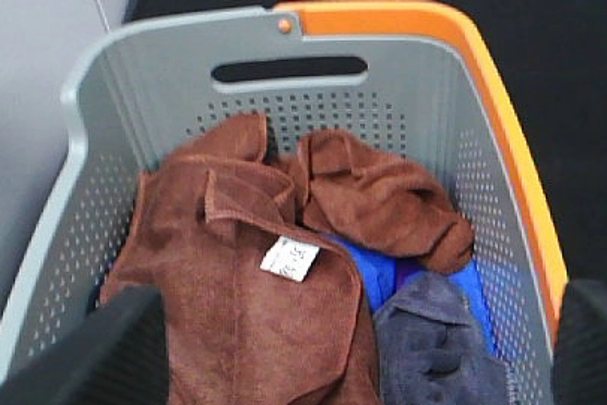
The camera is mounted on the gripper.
Operator: need distance the blue cloth seen at (x=383, y=269) to the towel seen at (x=254, y=341)
Robot: 12.8 cm.
Operator: Looking at the picture, what's the actual width of the small white tag?
Robot: 2.9 cm.
Operator: Find the distance between the small white tag and the camera.
Robot: 45.5 cm.
Operator: Distance of the towel from the lens?
Robot: 41.2 cm.
Operator: Between the grey-blue cloth seen at (x=459, y=401) and the blue cloth seen at (x=383, y=269), what's closest to the camera?
Robot: The grey-blue cloth.
